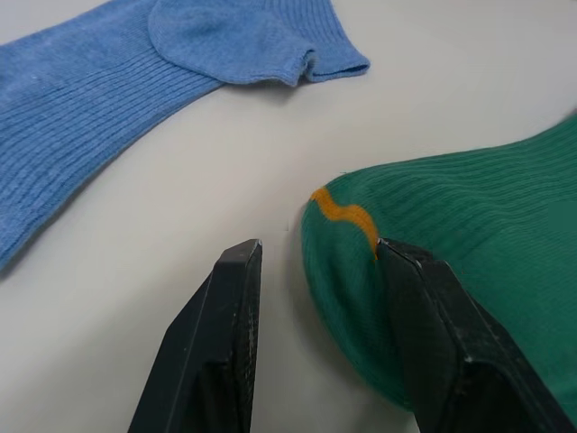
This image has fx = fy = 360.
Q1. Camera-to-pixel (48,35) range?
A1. about 15.6 cm

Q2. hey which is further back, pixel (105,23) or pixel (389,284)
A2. pixel (105,23)

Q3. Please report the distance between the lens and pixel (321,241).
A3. about 9.9 cm

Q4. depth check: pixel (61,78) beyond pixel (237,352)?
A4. yes

